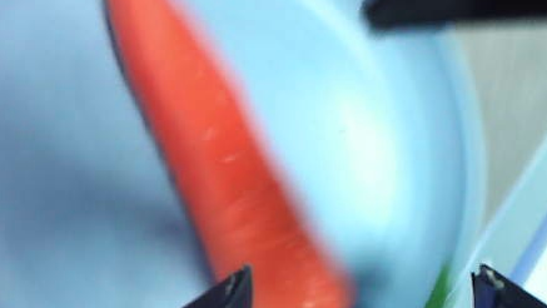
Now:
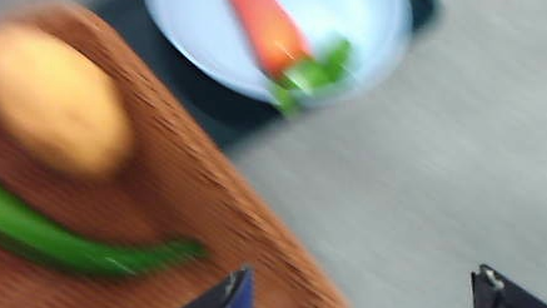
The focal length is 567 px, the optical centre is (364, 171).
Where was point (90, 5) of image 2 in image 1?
out of view
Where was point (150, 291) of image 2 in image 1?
out of view
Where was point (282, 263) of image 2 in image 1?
out of view
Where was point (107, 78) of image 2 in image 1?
out of view
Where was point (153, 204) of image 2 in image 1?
out of view
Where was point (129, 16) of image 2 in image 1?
out of view
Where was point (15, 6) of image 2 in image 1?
out of view
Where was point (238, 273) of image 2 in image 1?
on the gripper
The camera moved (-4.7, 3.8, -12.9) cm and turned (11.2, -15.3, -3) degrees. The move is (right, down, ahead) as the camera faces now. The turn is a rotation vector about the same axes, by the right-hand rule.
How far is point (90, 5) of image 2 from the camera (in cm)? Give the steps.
In image 1: out of view, so can't triangulate
Depth by eye ≈ 45.8 cm
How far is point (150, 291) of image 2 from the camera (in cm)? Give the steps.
In image 1: out of view, so can't triangulate
Depth by eye ≈ 35.7 cm
